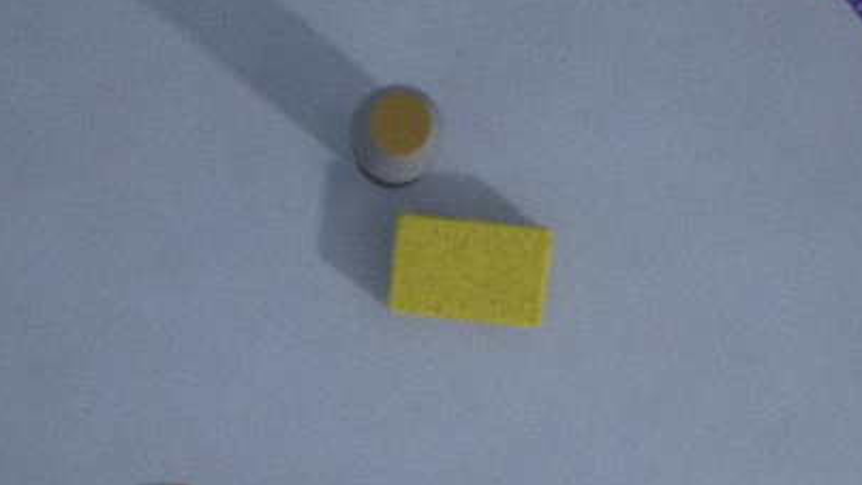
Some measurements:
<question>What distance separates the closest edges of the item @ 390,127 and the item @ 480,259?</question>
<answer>1.5 centimeters</answer>
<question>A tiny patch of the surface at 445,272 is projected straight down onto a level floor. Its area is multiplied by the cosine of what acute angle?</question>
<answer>0°</answer>
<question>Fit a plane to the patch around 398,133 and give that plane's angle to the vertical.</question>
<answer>90°</answer>
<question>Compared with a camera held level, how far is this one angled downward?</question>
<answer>86°</answer>
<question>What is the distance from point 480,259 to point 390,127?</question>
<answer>12.3 centimeters</answer>
